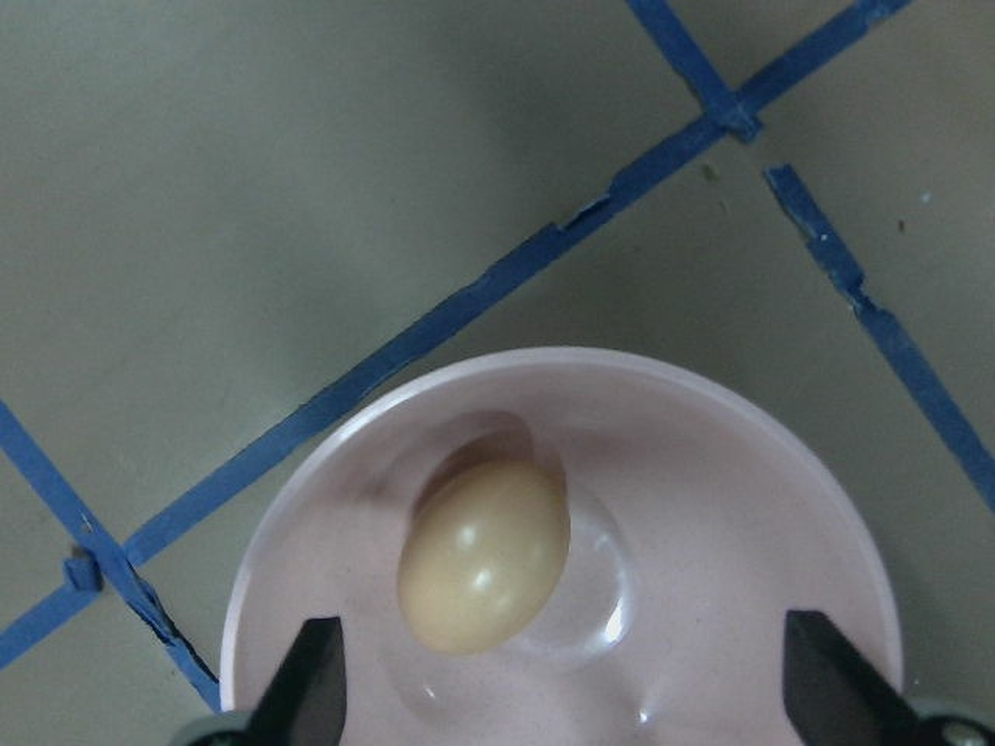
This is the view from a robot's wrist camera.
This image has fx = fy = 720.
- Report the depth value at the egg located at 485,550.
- 19.1 centimeters
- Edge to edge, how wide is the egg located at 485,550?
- 4.3 centimeters
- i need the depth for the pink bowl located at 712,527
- 20.3 centimeters
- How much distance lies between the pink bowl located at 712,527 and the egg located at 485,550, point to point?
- 6.5 centimeters
